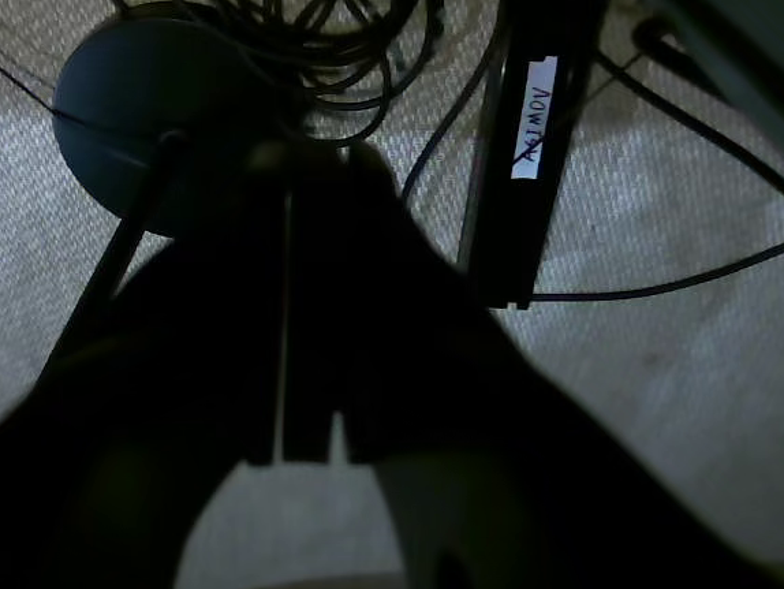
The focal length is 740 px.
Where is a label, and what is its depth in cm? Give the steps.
Pixel: (542, 70)
Edges: (523, 178), (545, 57)
Apparent span = sqrt((545 - 523)^2 + (178 - 57)^2) = 123 px
Real span: about 11.8 cm
Depth = focal length * real span / apparent span = 740 * 11.8 / 123 = 71.0 cm
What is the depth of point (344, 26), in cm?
68.3
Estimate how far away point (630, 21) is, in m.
0.674
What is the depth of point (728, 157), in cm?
73.8
